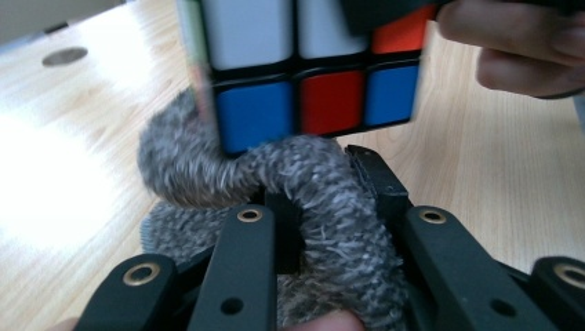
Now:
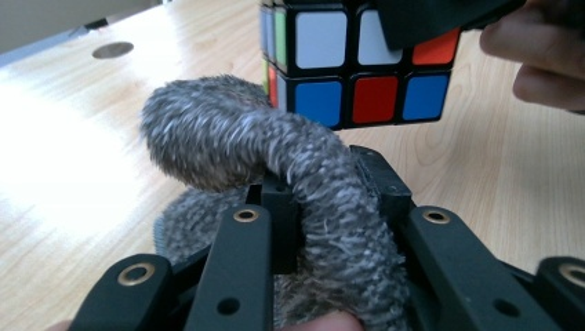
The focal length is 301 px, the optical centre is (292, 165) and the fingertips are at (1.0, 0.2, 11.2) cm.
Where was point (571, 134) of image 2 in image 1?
[525, 121]
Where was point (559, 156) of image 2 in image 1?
[514, 143]
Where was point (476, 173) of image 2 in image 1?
[437, 163]
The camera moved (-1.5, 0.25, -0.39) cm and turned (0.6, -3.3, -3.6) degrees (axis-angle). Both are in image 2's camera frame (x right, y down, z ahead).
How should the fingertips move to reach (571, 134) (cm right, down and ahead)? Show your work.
Same point in image 1: (525, 121)
Lens distortion: small
Without the rotation = (525, 121) rotated by (-0.6, 3.3, 3.6) degrees = (556, 138)
Parallax in x = 556 − 571 = -15 px
Pixels from centre = 556 − 292 = 264 px
Depth = (focal length × move right − pixels from centre × move ahead) / parallax = (301 × (-1.5) − 264 × (-0.39)) / (-15) = (-451.5 − (-102.96)) / (-15) = -348.54 / (-15) = 23.2 cm
Right of the camera ≈ 21.8 cm
Down from the camera ≈ -2.5 cm
From the fingertips = (right, down, depth) − fingertips = (21.8, -2.5, 23.2) − (1.0, 0.2, 11.2) = (20.8, -2.7, 12.0) cm
Between the fingers? no
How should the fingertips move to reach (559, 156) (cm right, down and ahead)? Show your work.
Same point in image 1: (514, 143)
Lens distortion: small
Without the rotation = (514, 143) rotated by (-0.6, 3.3, 3.6) degrees = (543, 160)
Parallax in x = 543 − 559 = -16 px
Pixels from centre = 543 − 292 = 251 px
Depth = (focal length × move right − pixels from centre × move ahead) / parallax = (301 × (-1.5) − 251 × (-0.39)) / (-16) = (-451.5 − (-97.89)) / (-16) = -353.61 / (-16) = 22.1 cm
Right of the camera ≈ 19.9 cm
Down from the camera ≈ -0.7 cm
From the fingertips = (right, down, depth) − fingertips = (19.9, -0.7, 22.1) − (1.0, 0.2, 11.2) = (18.9, -0.9, 10.9) cm
Between the fingers? no
